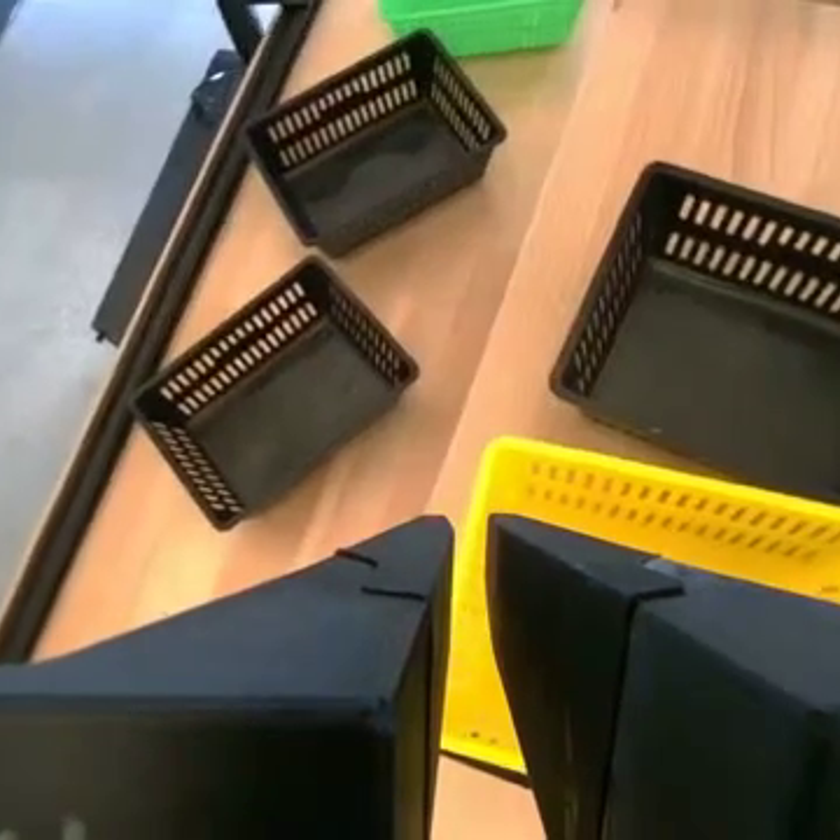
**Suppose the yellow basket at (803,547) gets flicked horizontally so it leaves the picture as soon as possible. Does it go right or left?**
right

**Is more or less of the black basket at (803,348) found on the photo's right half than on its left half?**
more

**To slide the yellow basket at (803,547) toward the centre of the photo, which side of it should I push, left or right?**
right

